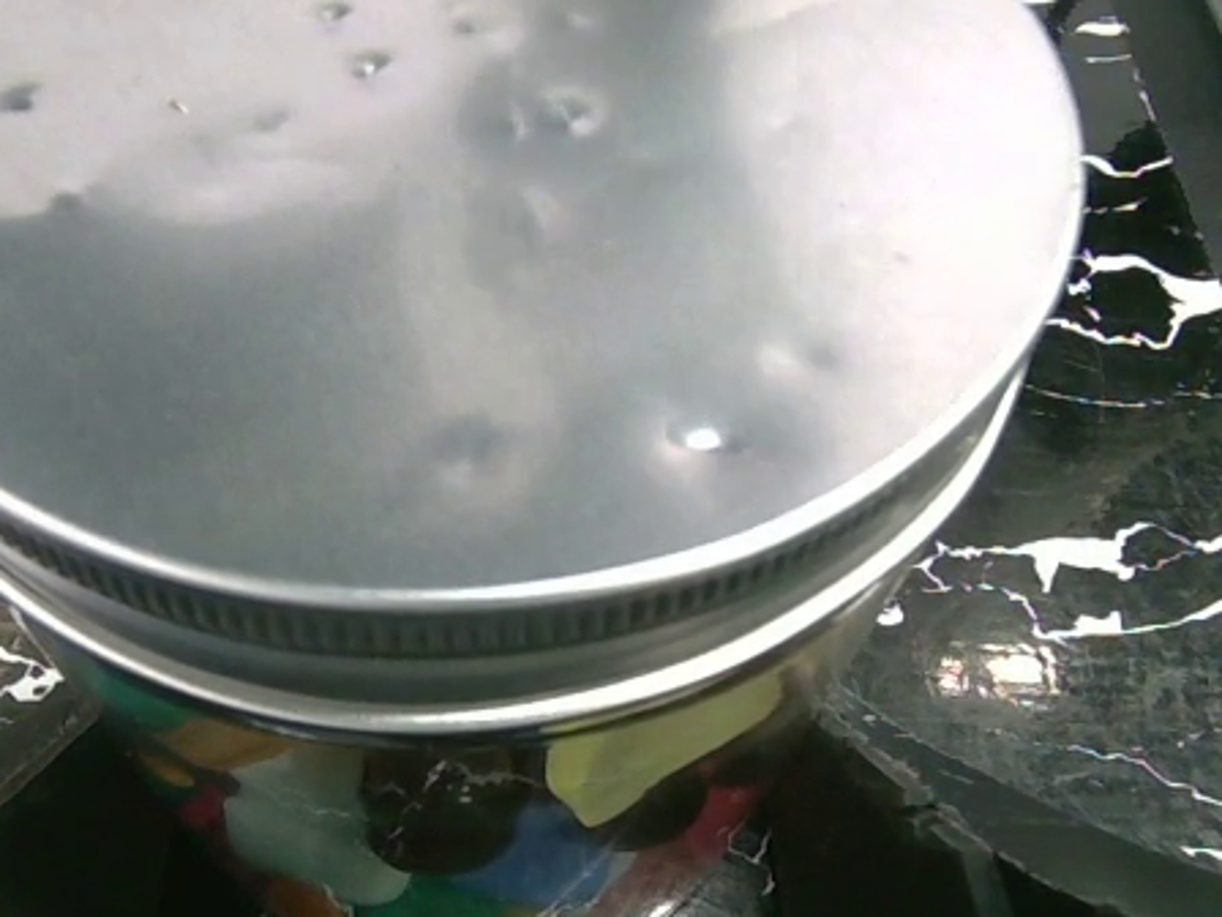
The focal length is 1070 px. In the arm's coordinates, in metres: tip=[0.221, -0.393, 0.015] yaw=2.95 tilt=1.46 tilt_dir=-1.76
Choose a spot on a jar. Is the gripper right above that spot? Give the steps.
Jar: at (451, 334)
Spot straight below the gripper: (481, 693)
Error right in the image ≈ 0.002 m
Error up in the image ≈ -0.024 m (measured in the arm's xy plane; from this camera angle, the point appears above the landing spot)
Image right, in the arm's axes = (cos(yaw), sin(yaw)) = (cos(2.95), sin(2.95)) = (-0.982, 0.190)
Image up, in the arm's axes = (-sin(yaw), cos(yaw)) = (-0.190, -0.982)
Move = error right * image right + error up * image up = 0.002 * (-0.982, 0.190) + (-0.024) * (-0.190, -0.982) = (0.003, 0.024) m
New position = tip + move = (0.221, -0.393) + (0.003, 0.024) = (0.224, -0.369) m
Distance to move = sqrt(0.003^2 + 0.024^2) = 0.024 m
Lined up (within 0.02 m)? 0.024 >= 0.02, so no
